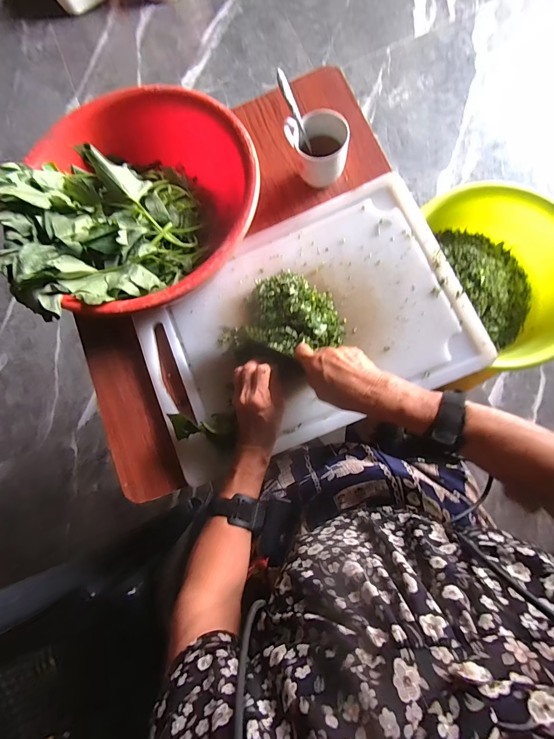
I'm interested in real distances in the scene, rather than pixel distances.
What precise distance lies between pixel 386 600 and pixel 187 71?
1607 mm

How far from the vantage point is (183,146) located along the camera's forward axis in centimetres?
56.2

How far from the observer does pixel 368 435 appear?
56.6 centimetres

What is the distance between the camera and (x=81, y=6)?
1.254m

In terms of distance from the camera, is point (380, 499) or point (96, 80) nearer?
point (380, 499)

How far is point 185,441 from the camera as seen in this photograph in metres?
0.510

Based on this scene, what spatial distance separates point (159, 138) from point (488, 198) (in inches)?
25.58

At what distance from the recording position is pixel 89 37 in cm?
127.0

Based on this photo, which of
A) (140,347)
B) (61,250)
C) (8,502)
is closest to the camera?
(61,250)

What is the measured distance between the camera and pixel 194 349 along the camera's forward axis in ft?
1.758

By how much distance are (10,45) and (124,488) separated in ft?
5.697

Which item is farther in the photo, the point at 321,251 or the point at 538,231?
the point at 538,231

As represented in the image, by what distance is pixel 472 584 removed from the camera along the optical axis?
0.765 ft

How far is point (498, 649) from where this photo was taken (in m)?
0.190

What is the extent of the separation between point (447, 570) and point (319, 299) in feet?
1.231

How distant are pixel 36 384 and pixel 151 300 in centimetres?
83.8

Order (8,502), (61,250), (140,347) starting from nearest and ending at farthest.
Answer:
(61,250), (140,347), (8,502)

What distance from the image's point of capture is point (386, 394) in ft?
1.215

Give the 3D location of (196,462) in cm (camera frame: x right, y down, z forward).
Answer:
(-11.9, 13.8, 50.4)

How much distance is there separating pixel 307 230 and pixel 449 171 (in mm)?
874

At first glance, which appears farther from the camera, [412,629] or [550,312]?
[550,312]

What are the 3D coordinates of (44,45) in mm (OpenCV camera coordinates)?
(-863, -1203, 1258)

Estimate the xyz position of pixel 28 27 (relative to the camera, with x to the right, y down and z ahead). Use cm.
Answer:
(-92.8, -127.6, 126.7)
